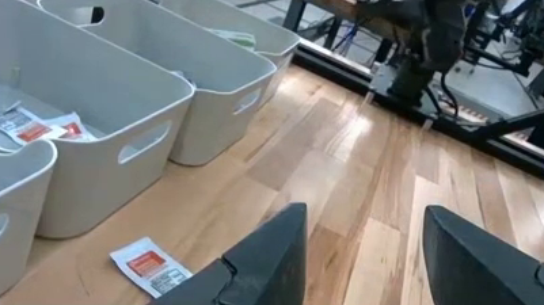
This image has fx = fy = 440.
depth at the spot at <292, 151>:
50 cm
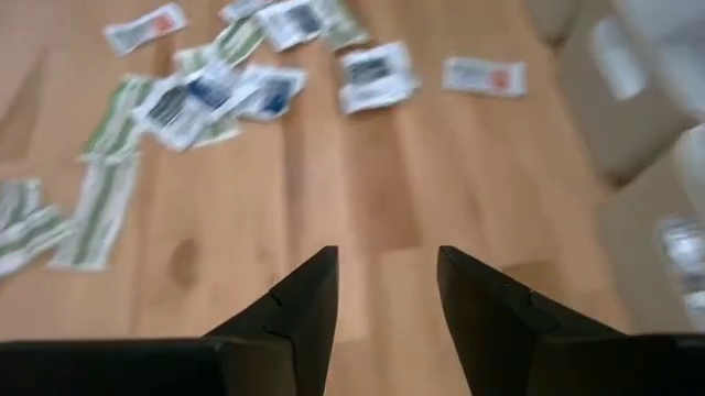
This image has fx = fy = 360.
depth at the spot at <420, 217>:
23 cm
